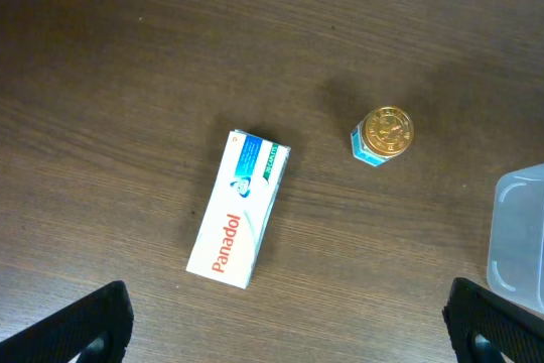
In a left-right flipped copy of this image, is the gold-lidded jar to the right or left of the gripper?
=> Left
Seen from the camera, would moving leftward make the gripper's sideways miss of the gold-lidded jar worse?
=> Yes
